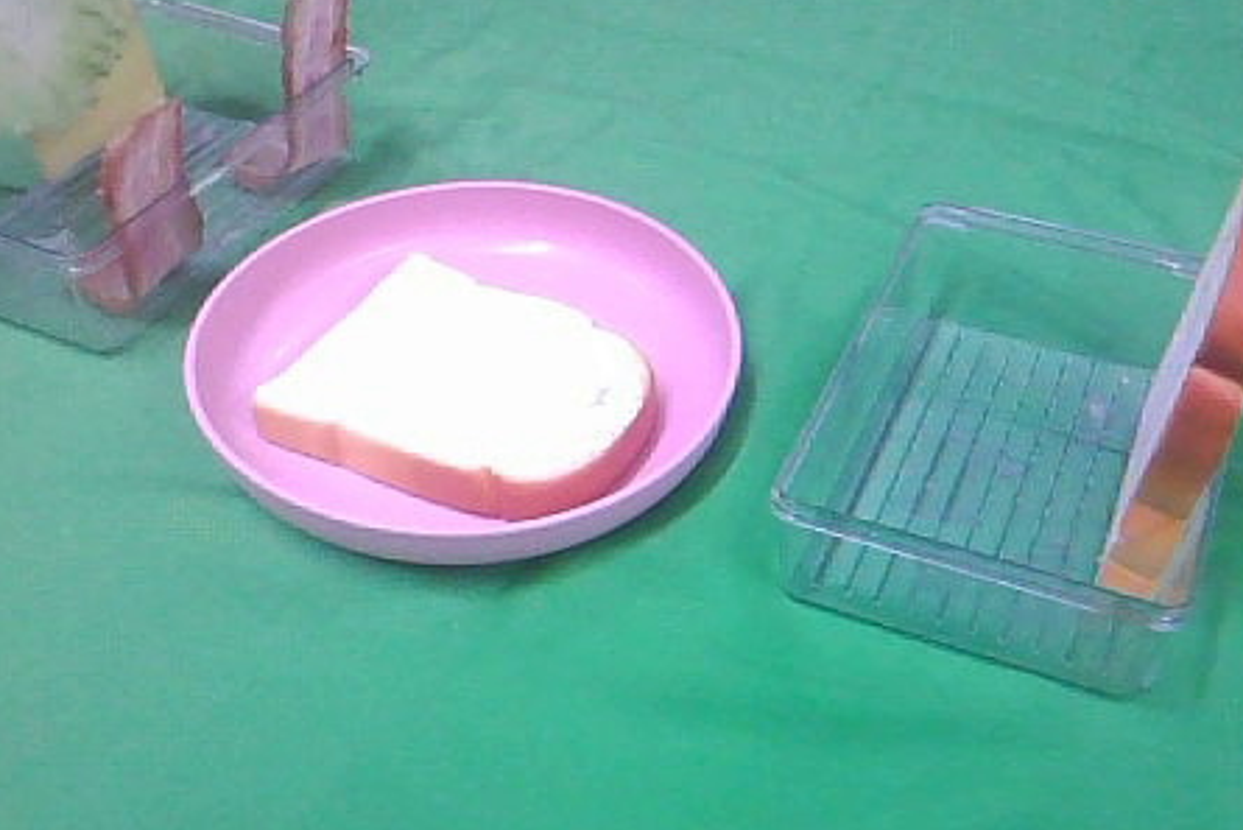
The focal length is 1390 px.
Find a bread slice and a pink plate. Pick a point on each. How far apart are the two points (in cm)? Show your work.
Bread slice: pixel (481, 401), depth ≈ 50.1 cm
Pink plate: pixel (587, 250), depth ≈ 58.8 cm
Difference in the image plane ≈ 8.3 cm
Depth difference = 58.8 - 50.1 = 8.7 cm
Total distance = √(difference in the image plane² + depth difference²) = √(8.3² + 8.7²) = 12.0 cm
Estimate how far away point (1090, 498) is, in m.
0.508
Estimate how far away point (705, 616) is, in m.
0.470
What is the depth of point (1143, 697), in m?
0.449
